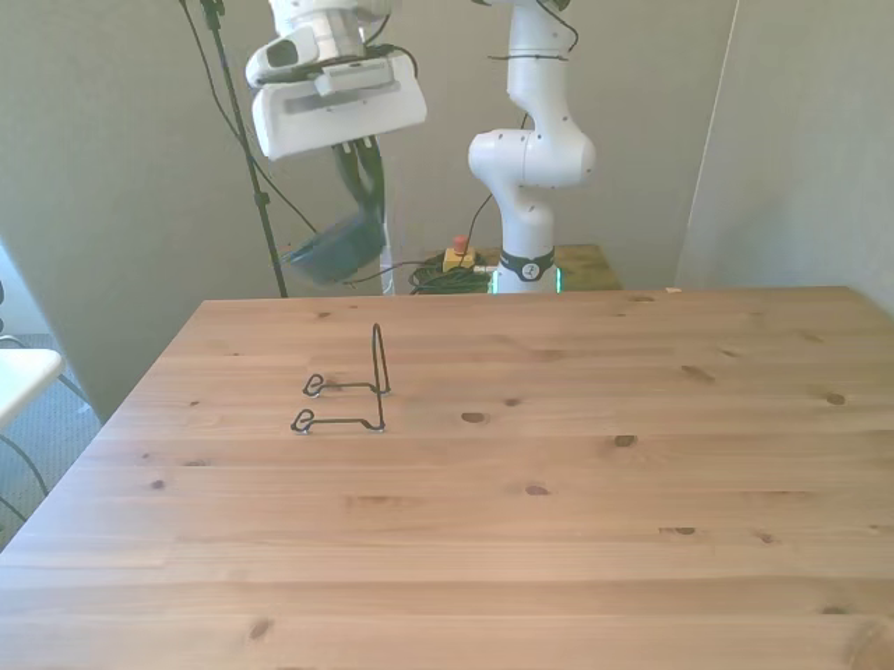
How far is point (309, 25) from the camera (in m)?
0.562
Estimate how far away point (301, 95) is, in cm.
58.8
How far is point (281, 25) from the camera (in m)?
0.573
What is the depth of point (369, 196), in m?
0.643
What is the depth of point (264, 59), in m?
0.551
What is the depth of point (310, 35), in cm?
56.3
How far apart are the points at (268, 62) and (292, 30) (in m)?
0.046
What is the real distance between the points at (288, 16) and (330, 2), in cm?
4.5
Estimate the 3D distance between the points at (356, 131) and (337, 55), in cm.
8.0
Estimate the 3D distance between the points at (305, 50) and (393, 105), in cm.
11.3
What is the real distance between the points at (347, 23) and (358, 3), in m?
0.063
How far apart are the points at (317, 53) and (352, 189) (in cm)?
14.4
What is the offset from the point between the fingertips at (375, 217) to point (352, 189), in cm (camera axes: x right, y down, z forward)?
-2.4, -2.9, -1.6
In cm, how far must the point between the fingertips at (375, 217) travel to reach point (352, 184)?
4.6
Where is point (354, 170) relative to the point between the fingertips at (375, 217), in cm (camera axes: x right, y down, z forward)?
-2.0, -4.6, -3.0
